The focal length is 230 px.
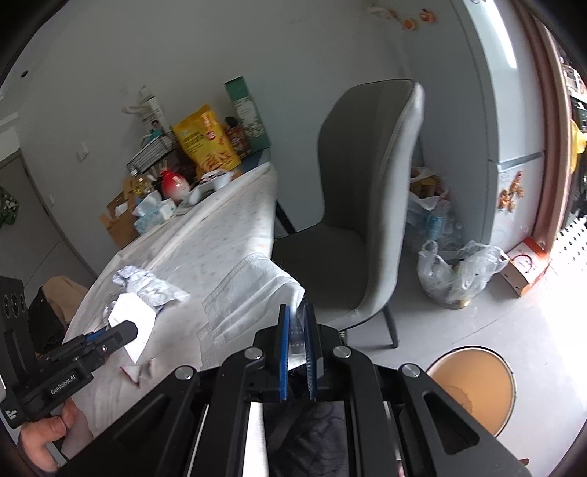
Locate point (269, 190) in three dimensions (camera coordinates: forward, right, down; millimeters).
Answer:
(484, -52, -135)

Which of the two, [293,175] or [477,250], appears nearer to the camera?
[477,250]

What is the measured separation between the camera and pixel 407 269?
3.400ft

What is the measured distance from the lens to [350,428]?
0.046 meters

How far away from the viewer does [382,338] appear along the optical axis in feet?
2.768

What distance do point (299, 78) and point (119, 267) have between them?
100.6cm

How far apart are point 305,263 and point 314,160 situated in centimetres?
57.0

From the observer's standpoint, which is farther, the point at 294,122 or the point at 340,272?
the point at 294,122

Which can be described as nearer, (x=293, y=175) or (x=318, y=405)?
(x=318, y=405)

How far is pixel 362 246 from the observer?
26.08 inches

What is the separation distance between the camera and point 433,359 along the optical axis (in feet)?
2.205

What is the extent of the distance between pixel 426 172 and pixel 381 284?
0.812 m

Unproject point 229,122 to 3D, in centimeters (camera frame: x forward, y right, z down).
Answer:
(79.0, -26.5, -53.3)

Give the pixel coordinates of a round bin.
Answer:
(473, 385)

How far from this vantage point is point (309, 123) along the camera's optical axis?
2.968ft

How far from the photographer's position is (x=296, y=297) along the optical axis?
0.458ft

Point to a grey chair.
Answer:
(367, 206)

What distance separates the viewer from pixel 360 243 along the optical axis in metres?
0.676

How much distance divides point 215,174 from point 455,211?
3.392 feet

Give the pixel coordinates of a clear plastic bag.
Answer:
[455, 276]
